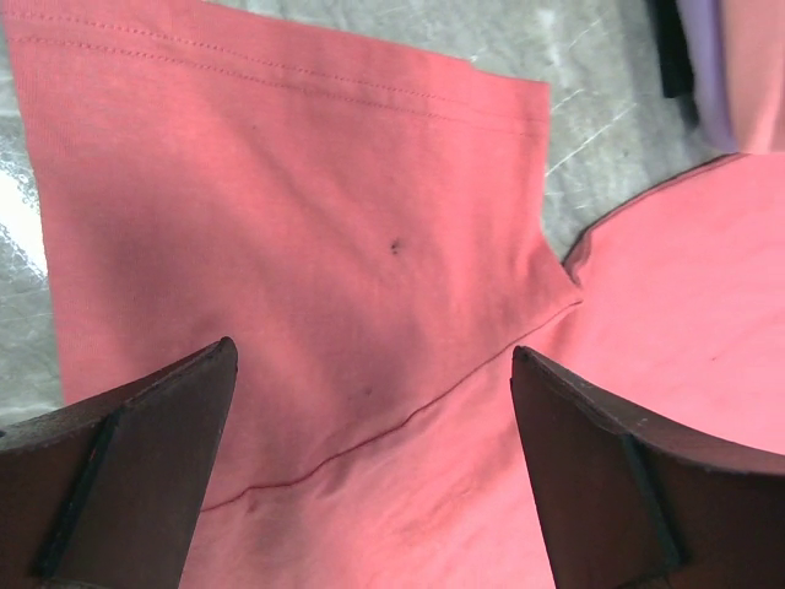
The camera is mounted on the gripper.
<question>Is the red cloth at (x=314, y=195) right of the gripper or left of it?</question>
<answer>Left.</answer>
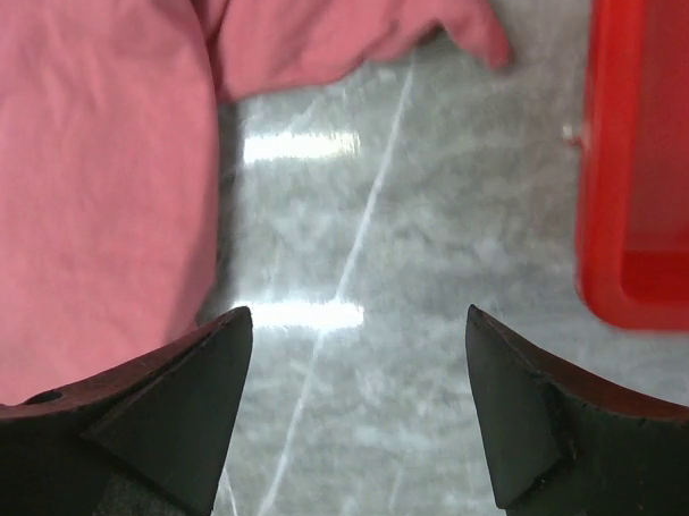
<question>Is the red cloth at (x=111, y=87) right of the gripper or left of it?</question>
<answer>Left.</answer>
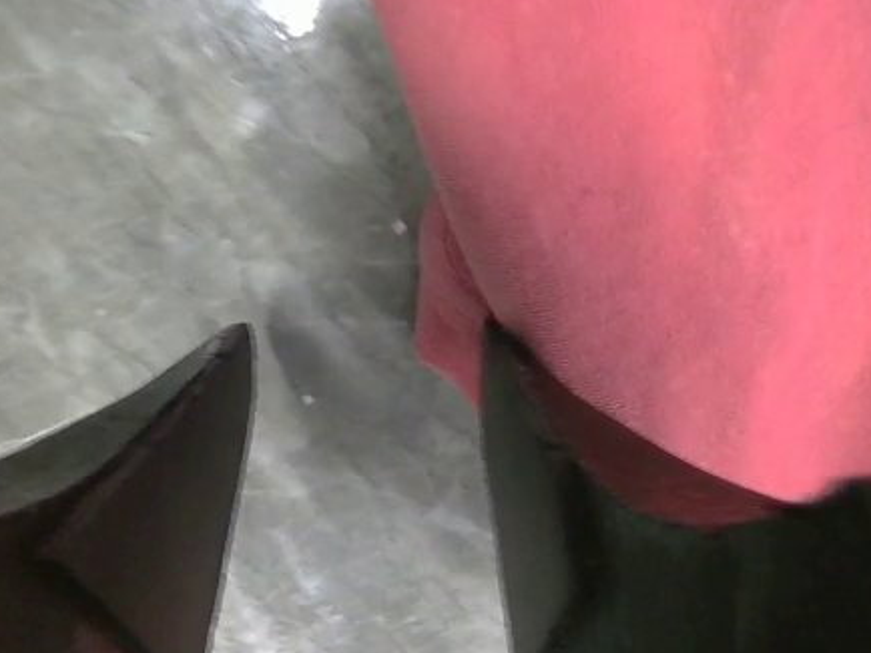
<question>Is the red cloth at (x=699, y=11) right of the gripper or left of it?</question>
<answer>Right.</answer>
